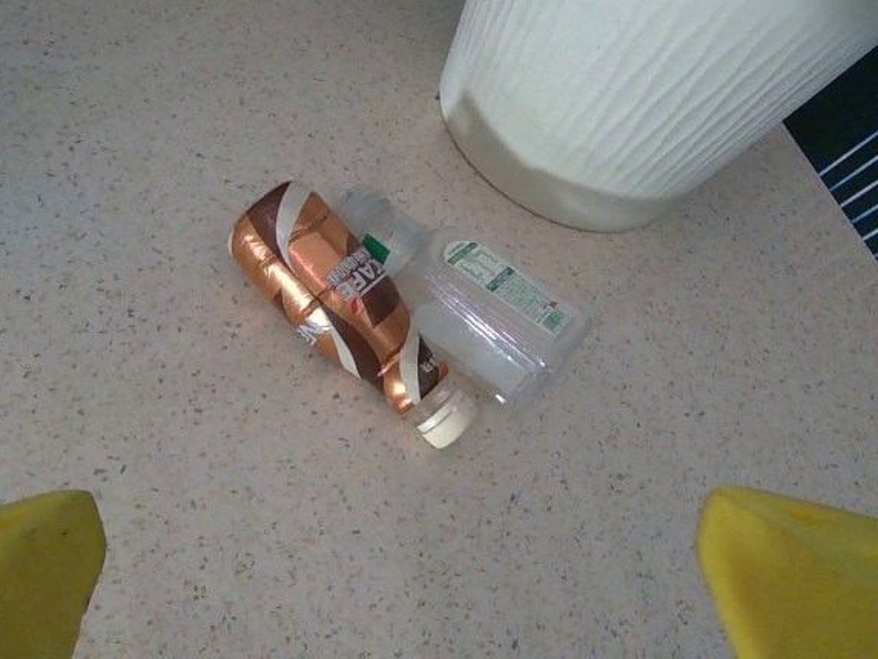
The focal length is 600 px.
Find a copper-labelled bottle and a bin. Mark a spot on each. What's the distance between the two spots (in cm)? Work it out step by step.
Copper-labelled bottle: at (341, 298), depth ≈ 30.8 cm
Bin: at (648, 60), depth ≈ 31.7 cm
Offset in the image plane ≈ 20.6 cm
Depth offset = 31.7 − 30.8 = 0.9 cm
Distance = √(offset in the image plane² + depth offset²) = √(20.6² + 0.9²) = 20.6 cm
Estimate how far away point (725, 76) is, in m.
0.311
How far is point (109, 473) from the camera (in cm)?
28.9
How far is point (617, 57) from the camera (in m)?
0.323
